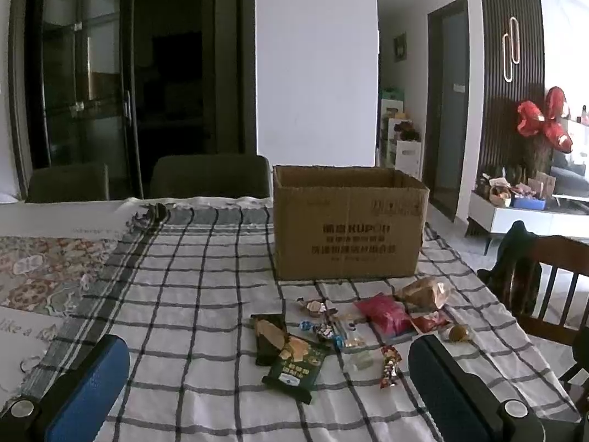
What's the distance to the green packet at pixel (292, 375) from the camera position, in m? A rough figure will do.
0.32 metres

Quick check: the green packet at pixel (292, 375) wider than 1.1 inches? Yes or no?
Yes

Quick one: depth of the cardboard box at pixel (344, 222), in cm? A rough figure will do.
48 centimetres

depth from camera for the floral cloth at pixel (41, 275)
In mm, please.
533 millimetres

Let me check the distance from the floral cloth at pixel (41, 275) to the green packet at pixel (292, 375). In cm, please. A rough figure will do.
50 centimetres

